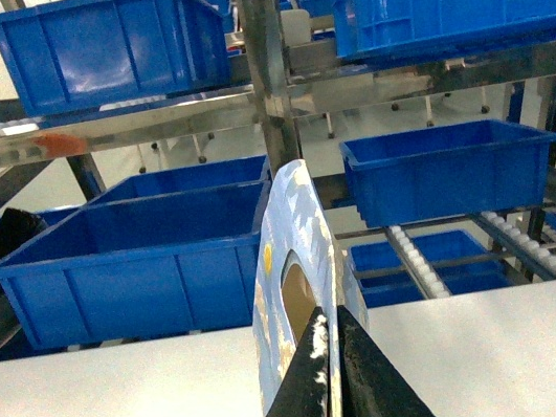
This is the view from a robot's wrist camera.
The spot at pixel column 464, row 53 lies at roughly 44.6 cm from the camera.
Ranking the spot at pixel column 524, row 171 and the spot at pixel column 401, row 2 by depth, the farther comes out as the spot at pixel column 524, row 171.
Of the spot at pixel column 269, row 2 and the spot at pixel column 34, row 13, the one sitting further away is the spot at pixel column 34, row 13.
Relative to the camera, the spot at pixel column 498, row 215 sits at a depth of 102.2 cm.
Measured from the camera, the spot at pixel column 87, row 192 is 133.5 cm away.
